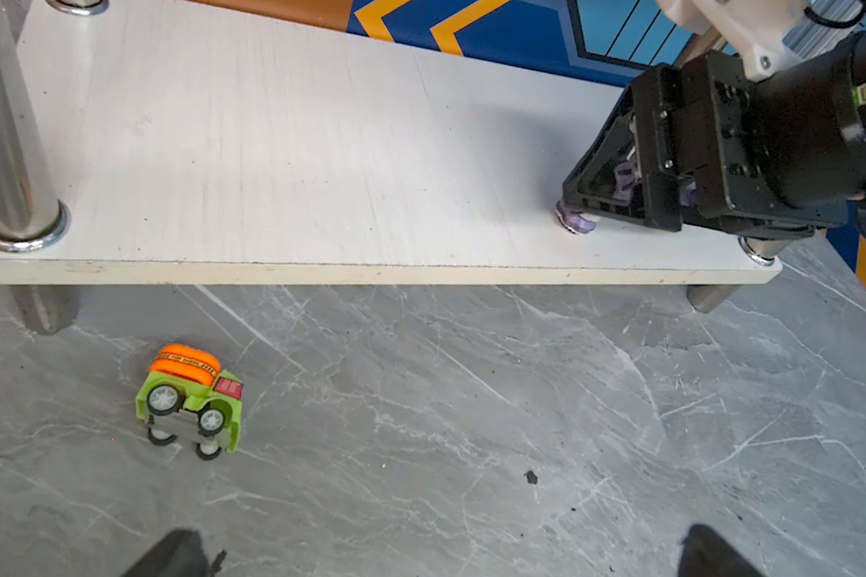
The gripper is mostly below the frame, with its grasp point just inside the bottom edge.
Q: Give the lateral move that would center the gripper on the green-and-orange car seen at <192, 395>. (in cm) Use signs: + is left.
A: 11
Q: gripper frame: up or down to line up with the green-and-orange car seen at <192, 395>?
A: down
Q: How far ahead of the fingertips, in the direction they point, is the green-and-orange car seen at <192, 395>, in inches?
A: 5
